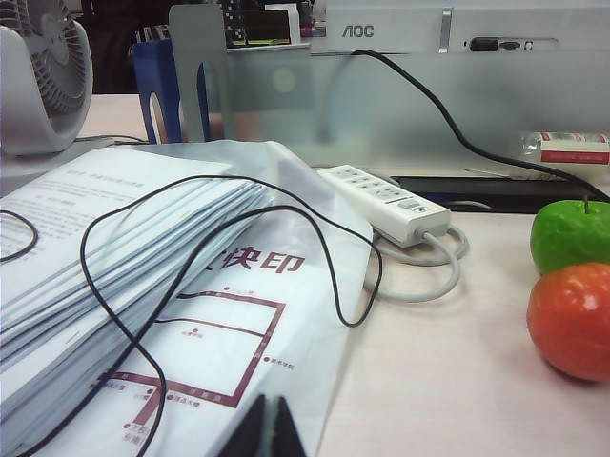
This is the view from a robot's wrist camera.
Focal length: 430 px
Input: Hauling the green apple located at (570, 228) over to the white power strip located at (401, 214), which side of the green apple located at (570, 228) is the leading side, left or right?
Output: Left
Input: Approaching the green apple located at (570, 228) to sweep it apart from the white power strip located at (401, 214): come at it from the left or right, in camera terms?
Output: Left
